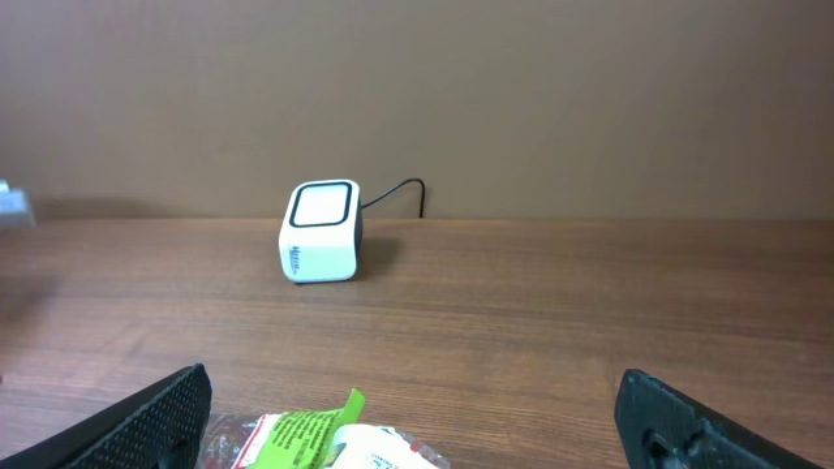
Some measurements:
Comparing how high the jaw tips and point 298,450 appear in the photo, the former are higher.
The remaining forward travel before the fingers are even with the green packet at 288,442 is 11 centimetres.
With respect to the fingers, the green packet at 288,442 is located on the left.
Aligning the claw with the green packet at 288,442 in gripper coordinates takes 8 centimetres left and 15 centimetres down.
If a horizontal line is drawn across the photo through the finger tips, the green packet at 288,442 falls below it.
